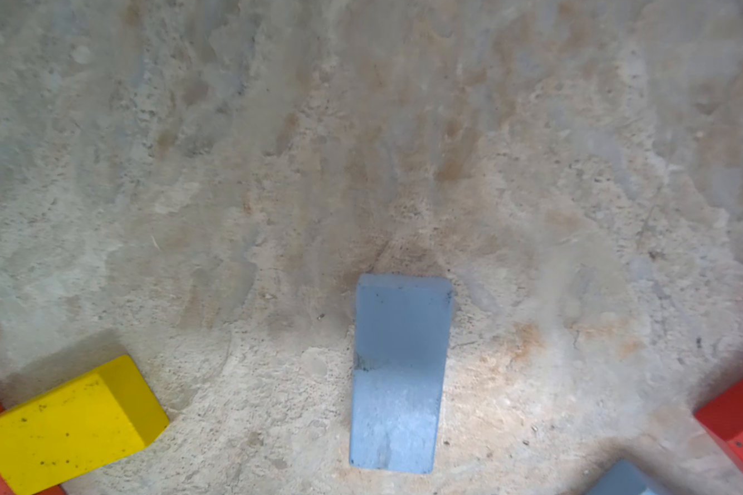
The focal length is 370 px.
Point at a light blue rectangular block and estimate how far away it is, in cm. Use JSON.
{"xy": [399, 376], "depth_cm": 11.1}
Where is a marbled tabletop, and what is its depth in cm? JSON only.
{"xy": [379, 122], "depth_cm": 10.3}
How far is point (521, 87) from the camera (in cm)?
9.8
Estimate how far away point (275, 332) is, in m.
0.123
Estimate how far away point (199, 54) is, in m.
0.101
